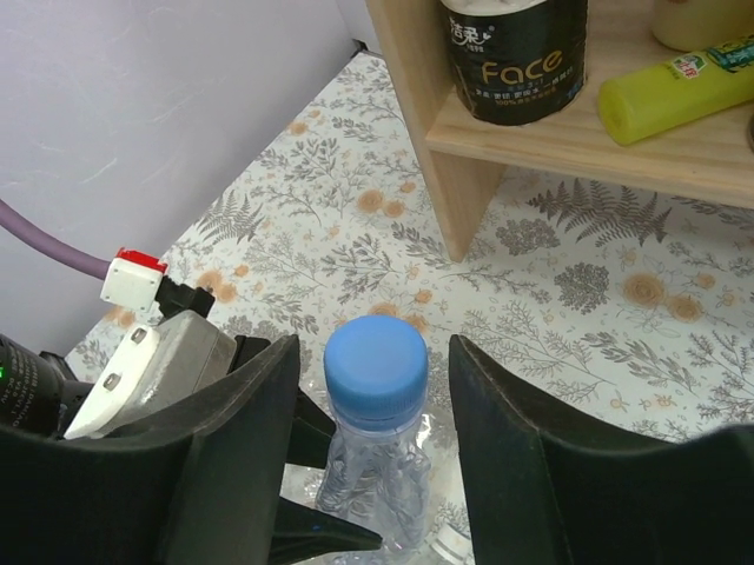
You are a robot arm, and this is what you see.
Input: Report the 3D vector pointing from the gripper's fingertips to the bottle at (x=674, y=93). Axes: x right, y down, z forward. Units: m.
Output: (0.193, -0.144, 0.146)
